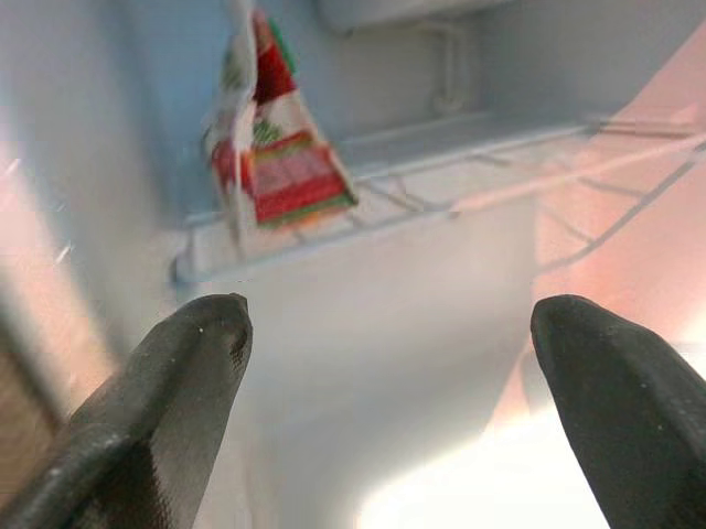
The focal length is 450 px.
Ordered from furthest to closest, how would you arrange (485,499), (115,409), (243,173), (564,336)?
(485,499) > (243,173) > (564,336) > (115,409)

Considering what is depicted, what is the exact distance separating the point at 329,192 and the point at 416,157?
123 millimetres

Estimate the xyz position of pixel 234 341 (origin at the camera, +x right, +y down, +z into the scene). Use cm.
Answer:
(-2.5, 1.5, 8.9)

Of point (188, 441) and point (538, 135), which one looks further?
point (538, 135)

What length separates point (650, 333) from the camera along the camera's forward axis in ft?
0.251

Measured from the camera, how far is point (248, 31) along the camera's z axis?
0.177 metres

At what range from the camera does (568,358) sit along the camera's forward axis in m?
0.089

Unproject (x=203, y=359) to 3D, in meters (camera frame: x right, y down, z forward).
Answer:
(-0.026, 0.016, 0.074)

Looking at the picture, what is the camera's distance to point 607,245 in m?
0.385

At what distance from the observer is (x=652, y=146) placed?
317 millimetres

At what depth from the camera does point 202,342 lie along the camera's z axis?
0.247ft

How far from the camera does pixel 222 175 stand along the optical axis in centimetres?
19.8

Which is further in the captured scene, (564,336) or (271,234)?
(271,234)

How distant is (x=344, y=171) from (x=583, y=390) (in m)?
0.159

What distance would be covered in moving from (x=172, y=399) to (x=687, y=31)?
1.180 feet

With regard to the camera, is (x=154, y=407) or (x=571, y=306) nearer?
(x=154, y=407)

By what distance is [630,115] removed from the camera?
32.4cm

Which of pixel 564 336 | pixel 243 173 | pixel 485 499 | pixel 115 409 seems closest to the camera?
pixel 115 409

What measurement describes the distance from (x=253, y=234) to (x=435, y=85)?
306 mm

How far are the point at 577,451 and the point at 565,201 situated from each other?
0.337 m

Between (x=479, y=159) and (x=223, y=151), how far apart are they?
0.671ft

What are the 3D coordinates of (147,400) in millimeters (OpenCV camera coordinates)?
(-29, 19, 62)

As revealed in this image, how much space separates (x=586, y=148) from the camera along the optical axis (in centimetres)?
36.2
